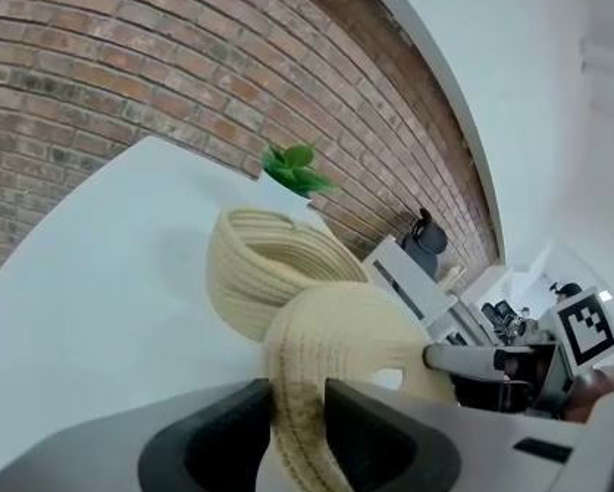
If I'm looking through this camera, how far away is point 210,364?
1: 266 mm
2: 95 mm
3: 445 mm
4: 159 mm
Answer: 4
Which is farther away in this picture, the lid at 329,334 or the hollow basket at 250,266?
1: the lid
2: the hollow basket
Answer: 2
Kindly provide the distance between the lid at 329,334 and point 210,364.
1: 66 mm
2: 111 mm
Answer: 2
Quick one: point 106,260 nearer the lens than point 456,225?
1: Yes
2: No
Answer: 1
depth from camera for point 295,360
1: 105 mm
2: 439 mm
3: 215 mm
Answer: 1
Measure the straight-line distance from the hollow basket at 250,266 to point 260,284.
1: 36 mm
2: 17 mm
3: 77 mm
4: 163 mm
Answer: 2
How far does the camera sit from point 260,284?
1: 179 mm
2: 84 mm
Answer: 1
